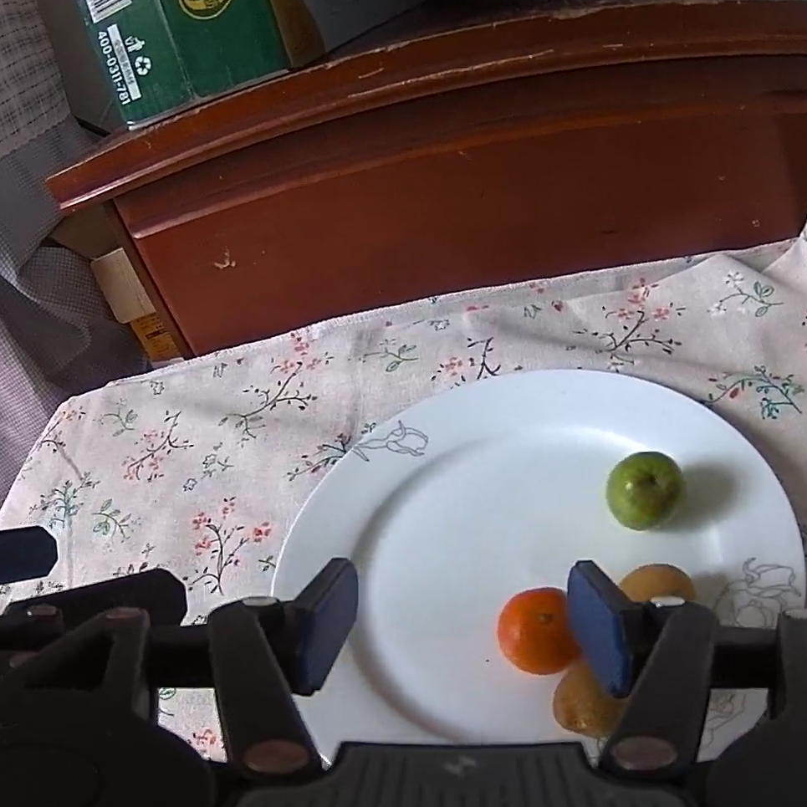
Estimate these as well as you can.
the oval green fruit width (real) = 0.031 m
